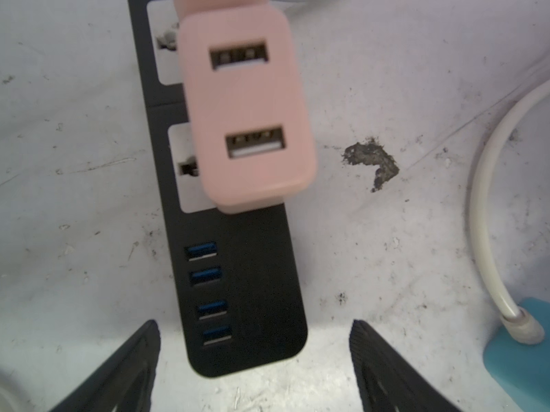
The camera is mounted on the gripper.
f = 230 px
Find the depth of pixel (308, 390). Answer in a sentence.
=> I'd estimate 4.9 inches.
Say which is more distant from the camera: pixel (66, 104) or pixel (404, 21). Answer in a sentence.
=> Pixel (404, 21) is more distant.
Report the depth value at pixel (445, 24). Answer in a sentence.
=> I'd say 5.7 inches.
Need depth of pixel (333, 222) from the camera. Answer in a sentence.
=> The camera is 5.1 inches from pixel (333, 222).
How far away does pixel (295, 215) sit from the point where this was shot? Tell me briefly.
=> Around 5.0 inches.
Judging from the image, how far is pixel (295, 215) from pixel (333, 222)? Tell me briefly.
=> Somewhere around 0.8 inches.
